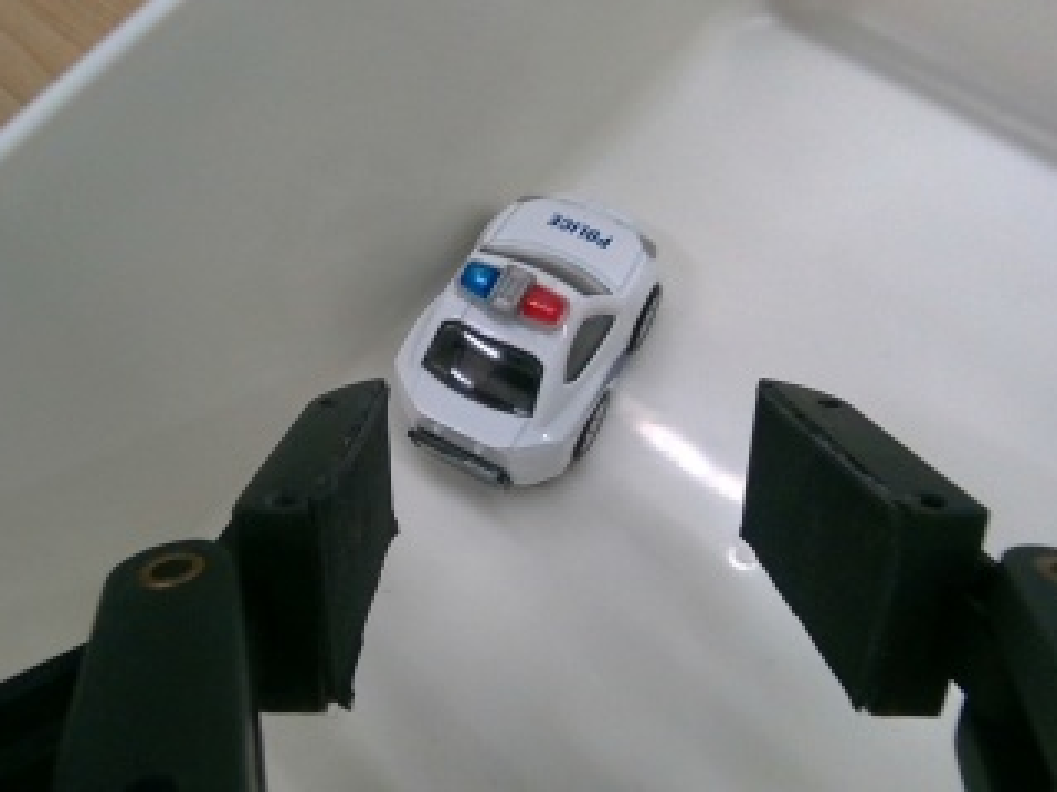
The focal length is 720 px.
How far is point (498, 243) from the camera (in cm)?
14.7
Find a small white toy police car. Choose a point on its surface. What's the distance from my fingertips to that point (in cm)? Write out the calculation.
Where the fingertips would meet: at (565, 435), depth ≈ 11.2 cm
Small white toy police car: at (528, 346), depth ≈ 13.1 cm
Ahead = object depth - fingertip depth = 13.1 - 11.2 = 1.9 cm
Right of the fingertips ≈ -0.5 cm
Down from the fingertips ≈ -1.5 cm
Total distance = √(ahead² + right² + down²) = √(1.9² + (-0.5)² + (-1.5)²) = 2.5 cm
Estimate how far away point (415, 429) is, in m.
0.143
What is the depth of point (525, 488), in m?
0.158
